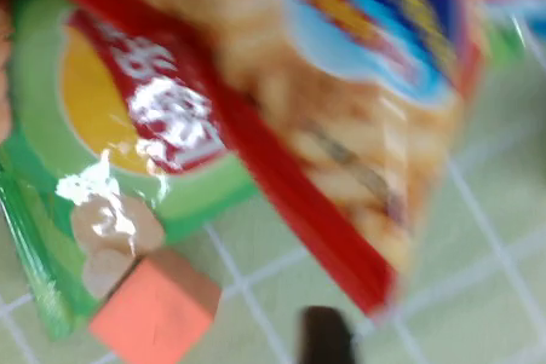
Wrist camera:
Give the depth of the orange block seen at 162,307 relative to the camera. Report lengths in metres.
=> 0.270 m
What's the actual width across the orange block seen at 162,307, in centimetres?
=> 3.5 cm
